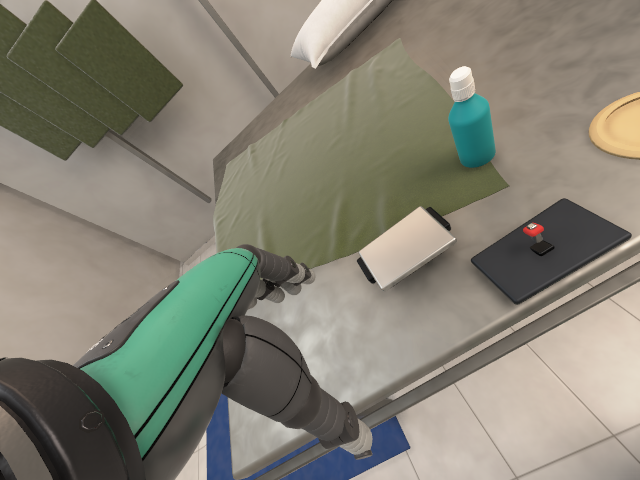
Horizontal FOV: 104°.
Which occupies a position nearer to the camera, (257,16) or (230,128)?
(257,16)

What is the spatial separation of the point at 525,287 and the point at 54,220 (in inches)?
117.14

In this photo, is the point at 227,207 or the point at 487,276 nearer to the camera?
the point at 487,276

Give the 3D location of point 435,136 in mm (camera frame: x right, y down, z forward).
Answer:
(276, -247, 598)

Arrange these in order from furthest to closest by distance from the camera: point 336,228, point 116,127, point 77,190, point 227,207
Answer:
point 77,190 → point 116,127 → point 227,207 → point 336,228

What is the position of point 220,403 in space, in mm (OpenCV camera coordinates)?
(-625, 1027, 1574)

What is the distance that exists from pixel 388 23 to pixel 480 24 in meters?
0.462

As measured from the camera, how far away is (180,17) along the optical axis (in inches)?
59.40

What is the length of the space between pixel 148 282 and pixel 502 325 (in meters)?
2.773

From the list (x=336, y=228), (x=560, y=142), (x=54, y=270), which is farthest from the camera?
(x=54, y=270)

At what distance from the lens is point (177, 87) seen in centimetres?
150.4

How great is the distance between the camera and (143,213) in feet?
7.256

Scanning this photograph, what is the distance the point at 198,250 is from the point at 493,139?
2718mm

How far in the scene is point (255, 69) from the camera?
1.659 metres

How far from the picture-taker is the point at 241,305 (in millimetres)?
103

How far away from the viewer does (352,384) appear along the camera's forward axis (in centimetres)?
43.8

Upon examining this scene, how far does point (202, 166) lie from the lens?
2113 mm

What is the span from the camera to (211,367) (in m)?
0.076

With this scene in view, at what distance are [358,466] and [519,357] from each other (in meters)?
0.763

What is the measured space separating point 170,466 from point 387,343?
1.399 feet

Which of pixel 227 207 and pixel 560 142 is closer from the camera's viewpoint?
pixel 560 142

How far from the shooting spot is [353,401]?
1.392 feet

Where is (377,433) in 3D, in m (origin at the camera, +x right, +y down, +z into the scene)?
(0.238, 0.802, 1.039)
